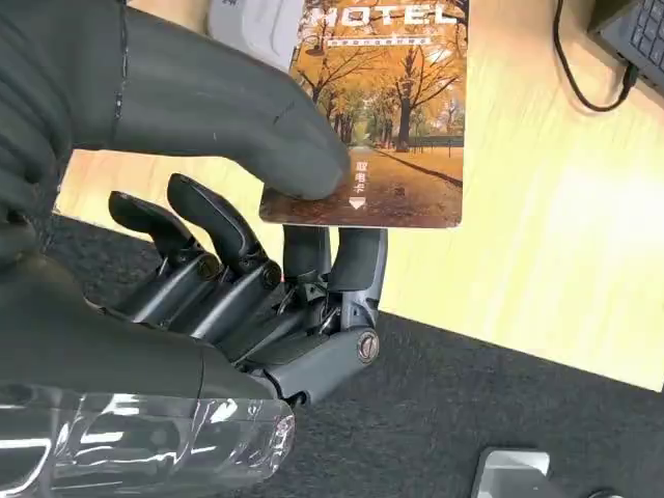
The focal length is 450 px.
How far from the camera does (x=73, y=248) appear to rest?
96.7 cm

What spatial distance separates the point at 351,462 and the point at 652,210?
3.519 ft

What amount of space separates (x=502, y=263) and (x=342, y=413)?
959 mm

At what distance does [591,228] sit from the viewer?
0.446 metres

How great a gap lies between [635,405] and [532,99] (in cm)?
183.8

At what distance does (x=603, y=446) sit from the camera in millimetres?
1679

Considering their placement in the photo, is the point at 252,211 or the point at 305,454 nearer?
the point at 252,211

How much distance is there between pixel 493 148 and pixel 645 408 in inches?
75.46

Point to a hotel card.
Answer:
(386, 115)

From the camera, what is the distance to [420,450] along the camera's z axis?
137.0cm

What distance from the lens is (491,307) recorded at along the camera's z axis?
40.7 cm

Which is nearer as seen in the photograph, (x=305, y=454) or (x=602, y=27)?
(x=602, y=27)

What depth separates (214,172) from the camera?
1.005 ft

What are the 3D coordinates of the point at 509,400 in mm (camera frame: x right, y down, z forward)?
(594, 508, 1479)

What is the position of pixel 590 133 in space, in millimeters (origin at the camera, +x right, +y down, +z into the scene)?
(251, -112, 430)

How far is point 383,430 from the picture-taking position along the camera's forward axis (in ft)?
4.295

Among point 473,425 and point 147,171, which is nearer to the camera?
point 147,171

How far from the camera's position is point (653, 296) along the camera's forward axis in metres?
0.489
